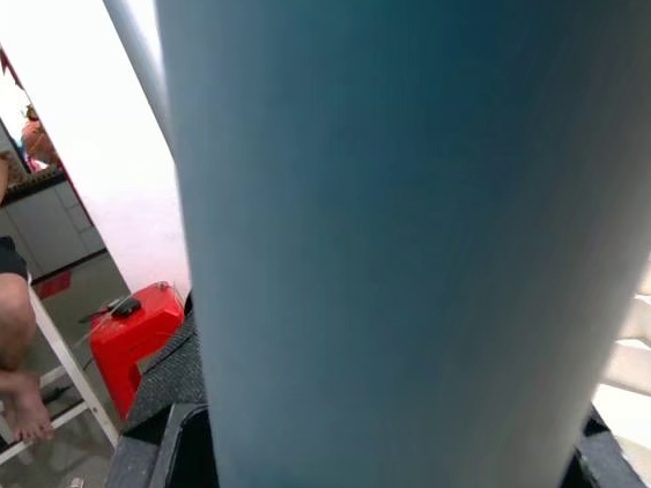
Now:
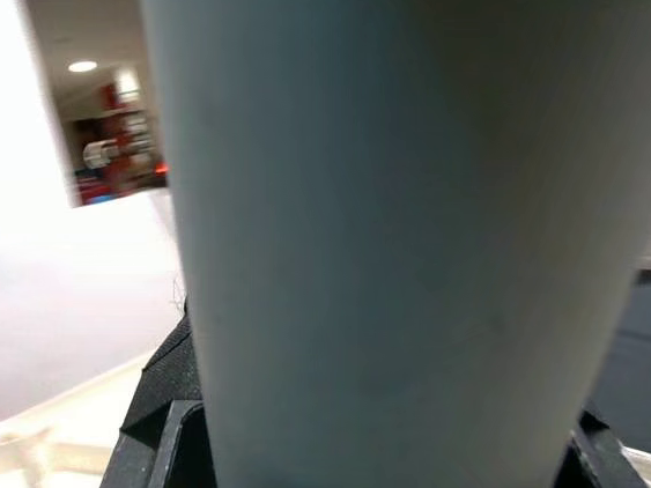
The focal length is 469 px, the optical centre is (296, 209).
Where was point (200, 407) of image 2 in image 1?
on the gripper
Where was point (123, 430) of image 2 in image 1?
on the gripper
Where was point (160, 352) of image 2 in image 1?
on the gripper
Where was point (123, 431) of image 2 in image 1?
on the gripper
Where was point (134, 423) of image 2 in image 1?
on the gripper
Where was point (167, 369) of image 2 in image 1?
on the gripper
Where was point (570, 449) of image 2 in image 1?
on the gripper
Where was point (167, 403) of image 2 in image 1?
on the gripper
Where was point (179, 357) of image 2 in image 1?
on the gripper
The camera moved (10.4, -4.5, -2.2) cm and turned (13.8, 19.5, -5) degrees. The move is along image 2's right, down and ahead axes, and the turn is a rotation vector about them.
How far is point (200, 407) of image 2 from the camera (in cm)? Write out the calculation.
Same point in image 1: it moves with the camera, so can't triangulate
Estimated depth ≈ 6.5 cm
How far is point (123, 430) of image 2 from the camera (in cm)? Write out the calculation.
Same point in image 1: it moves with the camera, so can't triangulate
Estimated depth ≈ 6.3 cm
